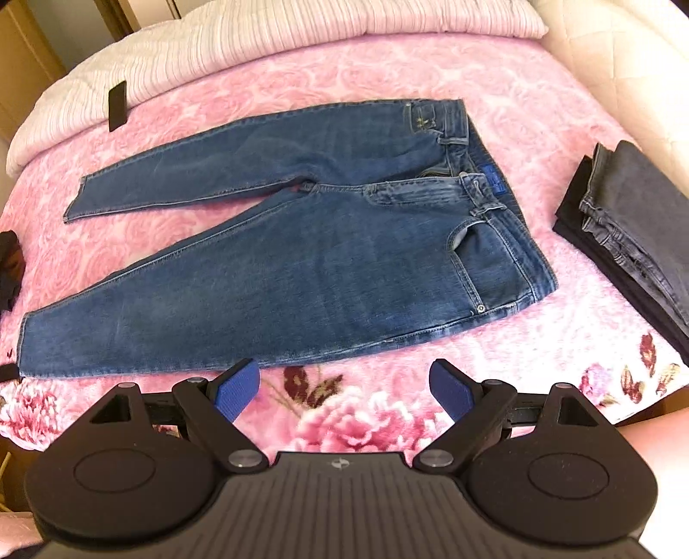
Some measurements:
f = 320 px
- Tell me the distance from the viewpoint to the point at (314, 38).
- 682 millimetres
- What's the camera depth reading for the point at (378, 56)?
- 647 millimetres
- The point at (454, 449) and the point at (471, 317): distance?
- 316 millimetres
